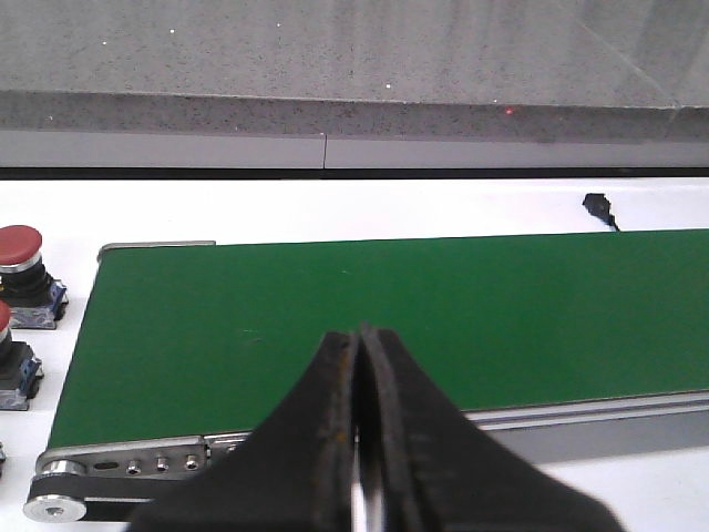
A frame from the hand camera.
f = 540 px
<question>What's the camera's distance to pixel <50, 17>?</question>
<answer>60.9 cm</answer>
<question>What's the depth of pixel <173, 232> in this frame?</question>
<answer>50.2 cm</answer>
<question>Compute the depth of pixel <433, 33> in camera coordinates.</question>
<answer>68.1 cm</answer>
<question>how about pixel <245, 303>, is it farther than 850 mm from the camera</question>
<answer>Nope</answer>
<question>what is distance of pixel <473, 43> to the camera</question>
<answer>66.6 cm</answer>
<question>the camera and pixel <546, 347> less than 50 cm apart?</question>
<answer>Yep</answer>
